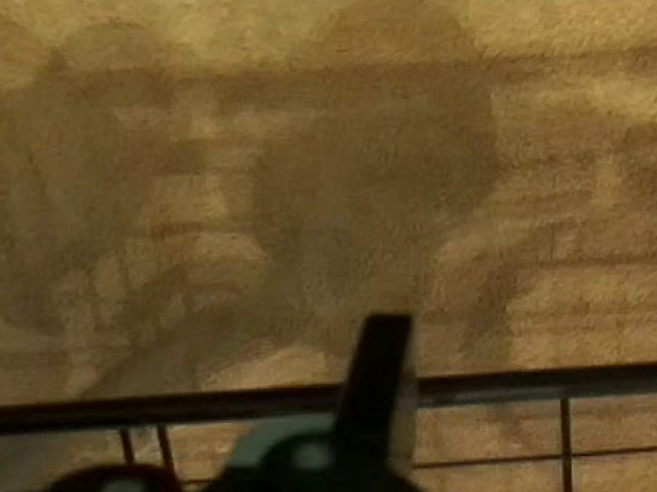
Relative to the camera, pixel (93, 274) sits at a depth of 62.6 centimeters.
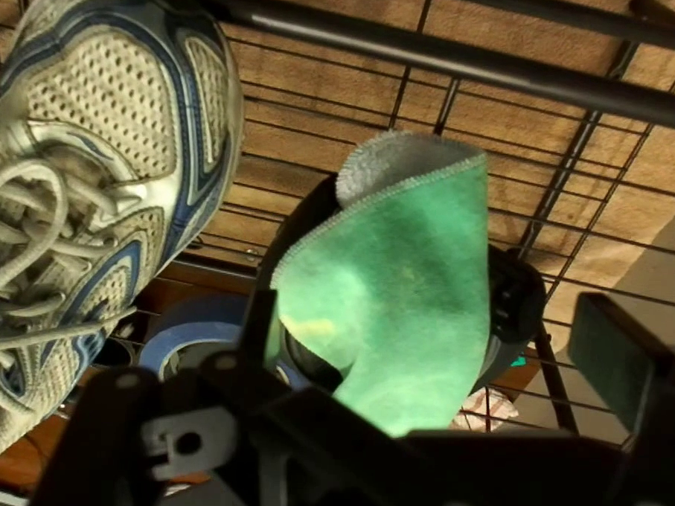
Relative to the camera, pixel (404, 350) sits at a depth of 24.5 centimeters.
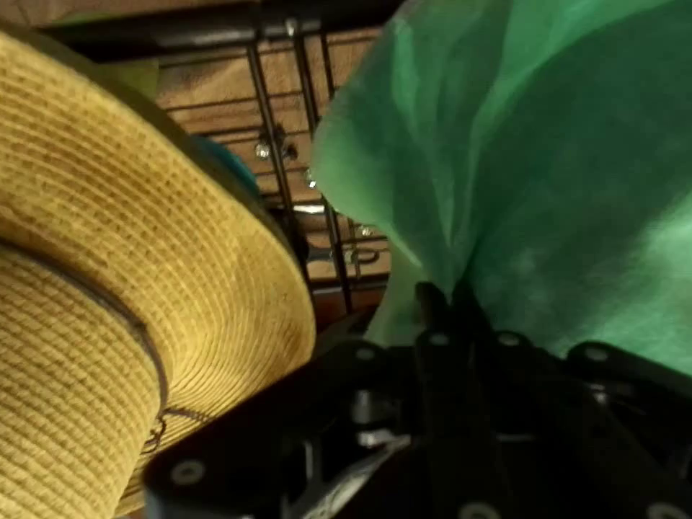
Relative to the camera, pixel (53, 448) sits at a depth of 16.6 centimeters.
